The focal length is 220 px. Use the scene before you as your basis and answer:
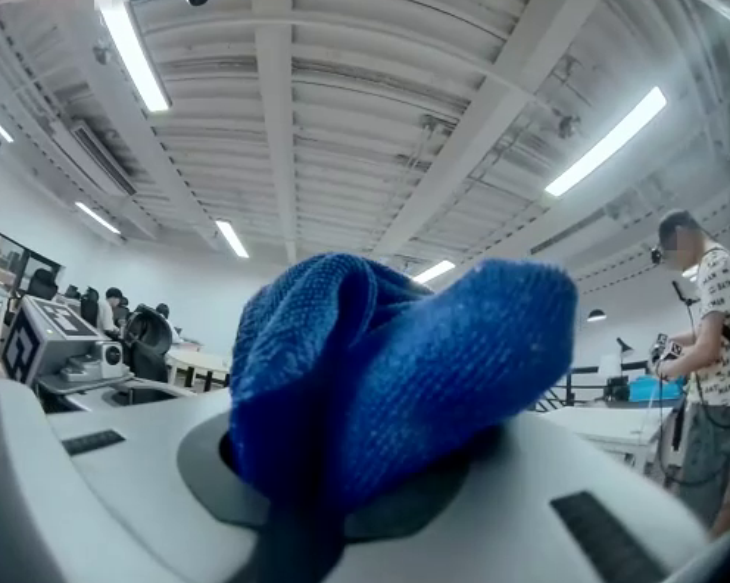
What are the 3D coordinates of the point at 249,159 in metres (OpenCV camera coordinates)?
(-1.252, -1.439, 1.962)

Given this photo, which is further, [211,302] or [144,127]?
[211,302]

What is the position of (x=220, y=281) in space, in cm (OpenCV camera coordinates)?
(-259.2, -11.2, 348.9)

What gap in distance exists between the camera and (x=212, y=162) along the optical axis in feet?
6.40

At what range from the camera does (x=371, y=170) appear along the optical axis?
2116mm

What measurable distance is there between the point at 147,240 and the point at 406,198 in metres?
4.84

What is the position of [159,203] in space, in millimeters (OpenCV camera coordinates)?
(-3519, -1420, 2660)

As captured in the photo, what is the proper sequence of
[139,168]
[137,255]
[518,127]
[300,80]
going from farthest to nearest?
[137,255]
[139,168]
[518,127]
[300,80]

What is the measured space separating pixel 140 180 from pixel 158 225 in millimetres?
1413

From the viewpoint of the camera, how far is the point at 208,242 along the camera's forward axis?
3.29 meters

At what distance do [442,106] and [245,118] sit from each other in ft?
5.68

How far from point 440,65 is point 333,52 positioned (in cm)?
75.6

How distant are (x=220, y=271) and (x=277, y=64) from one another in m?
3.55

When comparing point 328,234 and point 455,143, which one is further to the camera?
point 328,234

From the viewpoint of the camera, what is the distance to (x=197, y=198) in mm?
2604

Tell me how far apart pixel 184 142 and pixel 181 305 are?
9.379 ft

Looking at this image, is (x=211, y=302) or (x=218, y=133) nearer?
(x=218, y=133)

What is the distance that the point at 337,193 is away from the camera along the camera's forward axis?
250.7 cm

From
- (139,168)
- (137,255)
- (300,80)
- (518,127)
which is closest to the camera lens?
(300,80)

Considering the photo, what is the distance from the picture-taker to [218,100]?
4.049 ft

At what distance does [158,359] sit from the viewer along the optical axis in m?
0.55

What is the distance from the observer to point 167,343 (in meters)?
0.63

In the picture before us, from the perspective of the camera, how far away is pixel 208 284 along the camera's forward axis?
11.201ft
